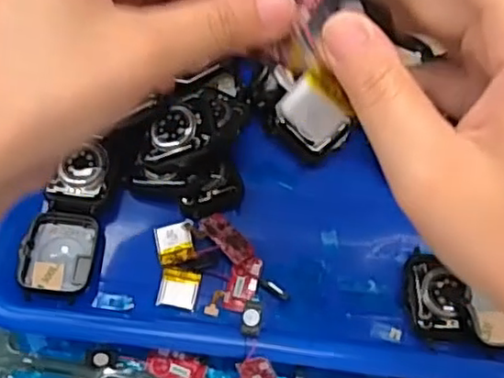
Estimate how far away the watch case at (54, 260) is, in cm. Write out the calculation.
Endpoints: (58, 212), (58, 297)
True span ≈ 4.3 cm
Apparent span = 297 - 212 = 85 px
Focal length ≈ 650 px
Depth = focal length × true span / apparent span = 650 × 4.3 / 85 = 32.9 cm
